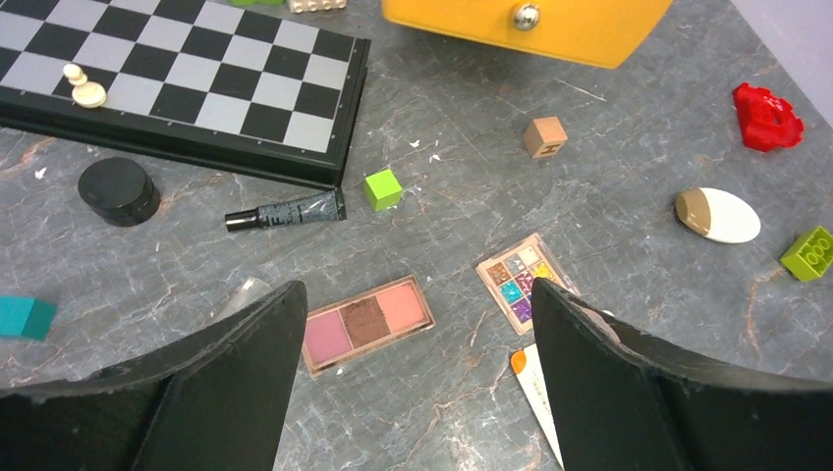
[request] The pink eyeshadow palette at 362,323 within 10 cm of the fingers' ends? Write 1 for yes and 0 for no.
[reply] 0
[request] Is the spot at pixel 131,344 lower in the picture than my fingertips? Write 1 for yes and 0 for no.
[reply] 1
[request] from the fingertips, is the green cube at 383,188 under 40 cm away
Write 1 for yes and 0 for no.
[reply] 1
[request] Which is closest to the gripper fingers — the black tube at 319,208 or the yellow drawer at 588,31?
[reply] the black tube
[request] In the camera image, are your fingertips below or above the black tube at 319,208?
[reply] below
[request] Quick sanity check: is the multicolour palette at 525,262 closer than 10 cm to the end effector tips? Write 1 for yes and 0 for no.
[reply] 0
